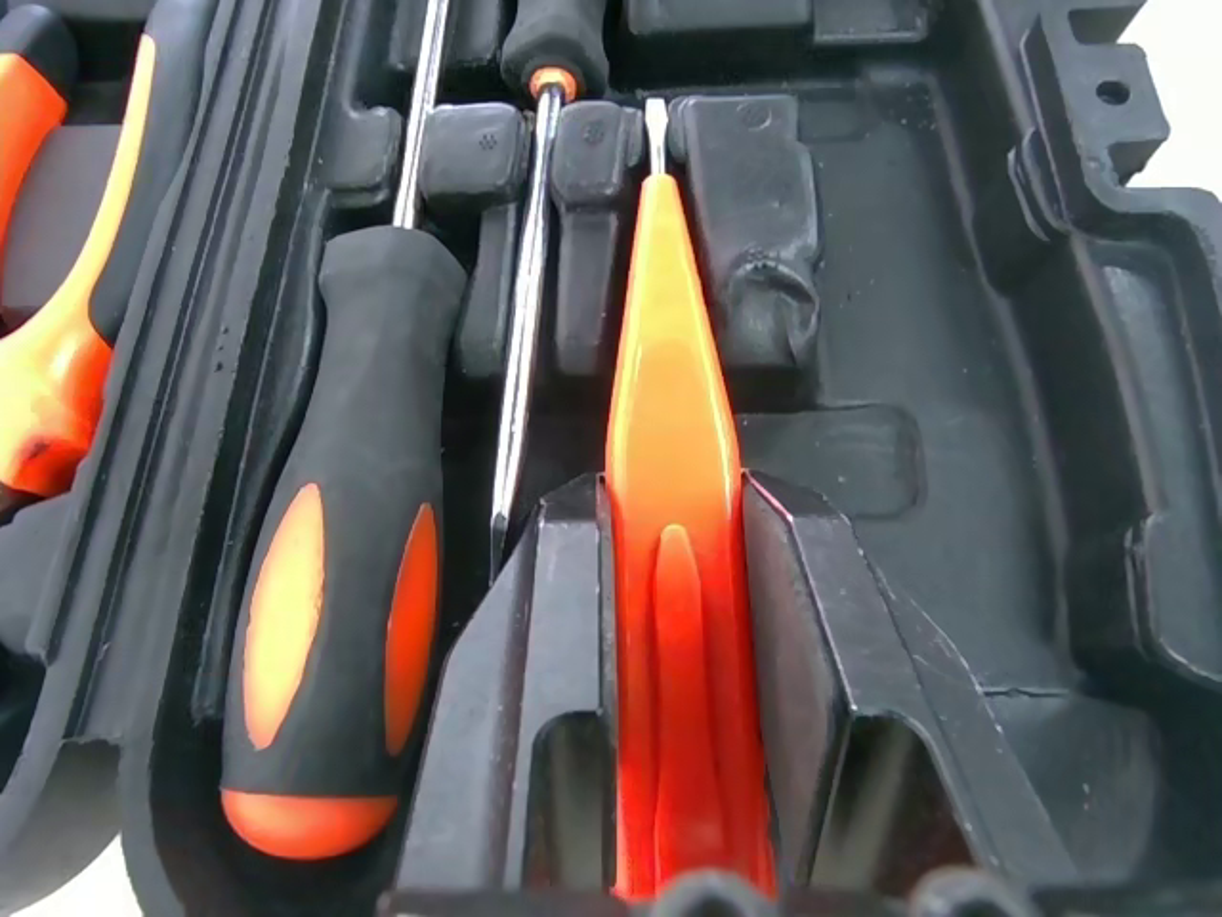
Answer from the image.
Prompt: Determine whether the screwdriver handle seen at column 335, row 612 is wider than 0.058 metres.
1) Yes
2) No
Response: 2)

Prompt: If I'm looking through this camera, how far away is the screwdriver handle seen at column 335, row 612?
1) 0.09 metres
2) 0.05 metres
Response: 1)

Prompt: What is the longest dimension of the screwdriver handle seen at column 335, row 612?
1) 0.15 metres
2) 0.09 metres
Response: 2)

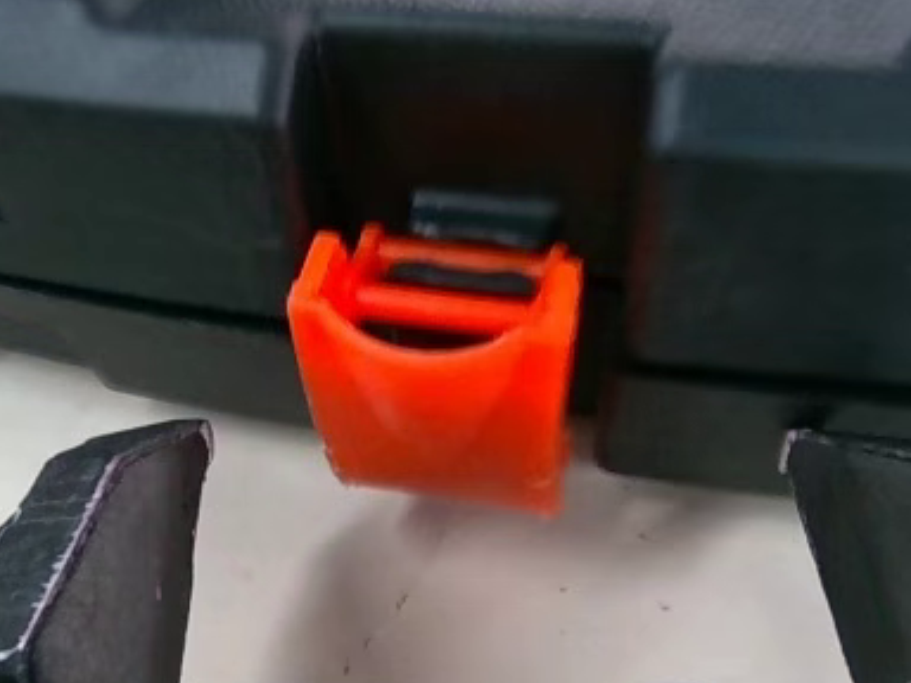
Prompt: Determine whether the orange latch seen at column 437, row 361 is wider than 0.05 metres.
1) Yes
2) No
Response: 2)

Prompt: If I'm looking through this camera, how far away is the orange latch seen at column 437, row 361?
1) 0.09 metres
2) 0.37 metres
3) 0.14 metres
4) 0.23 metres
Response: 1)

